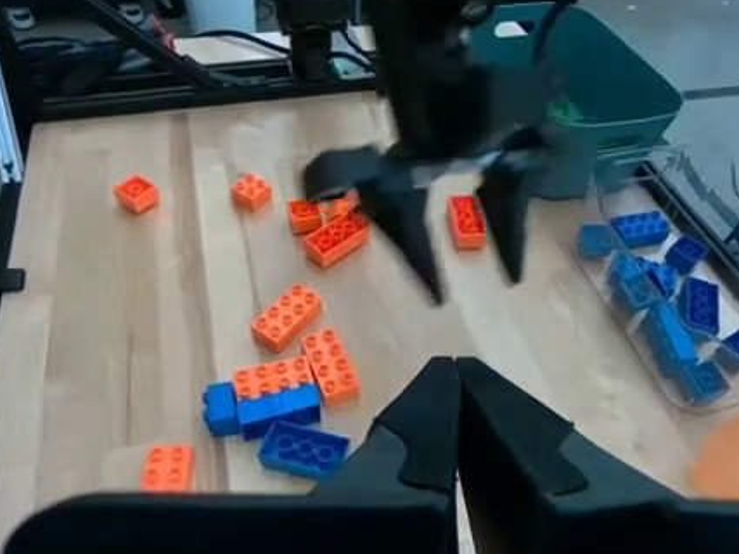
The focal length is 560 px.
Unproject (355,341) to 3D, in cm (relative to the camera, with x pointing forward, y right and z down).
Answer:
(52.5, -1.2, 6.0)

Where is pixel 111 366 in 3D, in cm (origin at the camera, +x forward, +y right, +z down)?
(50.3, -22.3, 7.8)

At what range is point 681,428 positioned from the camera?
1.558 feet

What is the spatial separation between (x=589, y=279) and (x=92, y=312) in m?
0.492

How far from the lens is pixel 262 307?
0.549m

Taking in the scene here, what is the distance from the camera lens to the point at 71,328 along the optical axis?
0.527 meters

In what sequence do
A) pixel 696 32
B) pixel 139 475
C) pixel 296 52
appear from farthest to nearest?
pixel 696 32 → pixel 296 52 → pixel 139 475

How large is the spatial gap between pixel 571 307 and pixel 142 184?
47.4 centimetres

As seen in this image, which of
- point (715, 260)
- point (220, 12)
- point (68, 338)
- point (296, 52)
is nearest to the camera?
point (68, 338)

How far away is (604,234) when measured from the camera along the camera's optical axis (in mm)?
543

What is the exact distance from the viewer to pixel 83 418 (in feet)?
1.546

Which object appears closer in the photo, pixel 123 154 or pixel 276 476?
pixel 276 476

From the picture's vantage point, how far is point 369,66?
2.627 feet

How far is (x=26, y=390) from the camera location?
1.596 ft

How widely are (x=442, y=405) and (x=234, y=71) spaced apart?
2.614 feet

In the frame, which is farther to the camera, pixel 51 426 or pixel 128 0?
pixel 128 0

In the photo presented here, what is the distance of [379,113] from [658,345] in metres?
0.460

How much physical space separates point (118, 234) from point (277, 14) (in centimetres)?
33.0

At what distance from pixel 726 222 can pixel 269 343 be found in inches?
19.99

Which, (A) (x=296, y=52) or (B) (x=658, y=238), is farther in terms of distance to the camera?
(A) (x=296, y=52)

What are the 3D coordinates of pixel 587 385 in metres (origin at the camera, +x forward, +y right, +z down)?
(0.502, 0.200, 0.099)

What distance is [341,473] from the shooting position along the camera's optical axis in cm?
6.3

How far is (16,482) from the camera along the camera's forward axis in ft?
1.432
